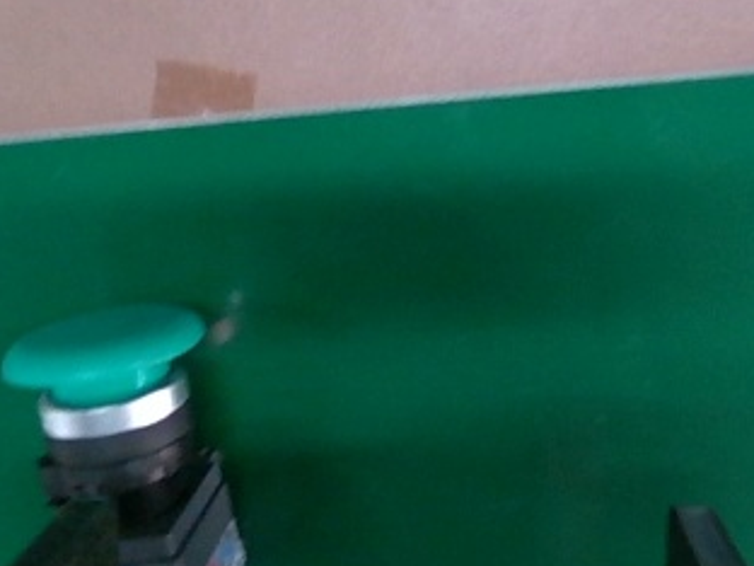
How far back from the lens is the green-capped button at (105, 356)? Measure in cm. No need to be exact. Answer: 18 centimetres
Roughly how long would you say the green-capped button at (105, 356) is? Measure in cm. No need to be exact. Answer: 4 centimetres
